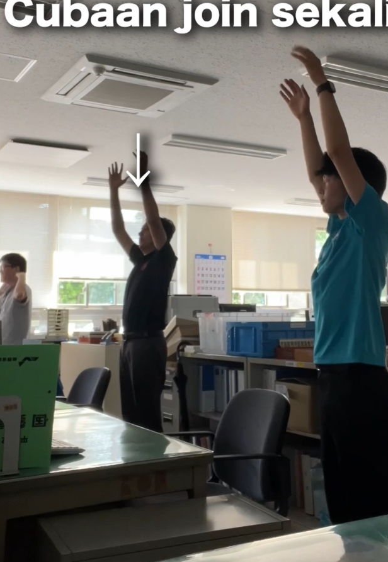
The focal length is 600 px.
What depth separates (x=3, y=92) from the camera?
14.0ft

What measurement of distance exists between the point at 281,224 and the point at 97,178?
3277 millimetres

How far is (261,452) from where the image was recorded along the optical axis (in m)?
1.95

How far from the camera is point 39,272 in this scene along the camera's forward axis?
7.49 meters

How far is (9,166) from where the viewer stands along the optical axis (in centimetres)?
623

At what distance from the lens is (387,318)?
3.83m

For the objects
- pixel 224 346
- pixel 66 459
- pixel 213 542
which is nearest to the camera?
pixel 213 542

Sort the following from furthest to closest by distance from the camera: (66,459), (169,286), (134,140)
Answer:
1. (134,140)
2. (169,286)
3. (66,459)

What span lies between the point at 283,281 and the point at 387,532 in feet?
27.3

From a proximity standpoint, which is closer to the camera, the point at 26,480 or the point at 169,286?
the point at 26,480

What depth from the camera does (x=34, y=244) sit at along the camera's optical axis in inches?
296

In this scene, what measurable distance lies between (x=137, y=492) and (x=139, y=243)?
1944mm

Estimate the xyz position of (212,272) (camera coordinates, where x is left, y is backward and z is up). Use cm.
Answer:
(-26, -833, 11)

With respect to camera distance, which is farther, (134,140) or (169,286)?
(134,140)

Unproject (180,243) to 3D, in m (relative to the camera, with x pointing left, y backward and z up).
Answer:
(0.18, -8.25, 0.51)

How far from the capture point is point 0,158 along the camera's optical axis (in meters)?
5.87

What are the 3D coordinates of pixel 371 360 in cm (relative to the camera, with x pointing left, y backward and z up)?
(-50, -165, -22)

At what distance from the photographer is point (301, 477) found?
3269mm

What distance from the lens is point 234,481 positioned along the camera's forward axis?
2080 mm

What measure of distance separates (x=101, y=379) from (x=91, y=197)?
201 inches

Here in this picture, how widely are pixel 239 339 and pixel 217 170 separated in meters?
3.16

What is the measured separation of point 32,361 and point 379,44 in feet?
9.86
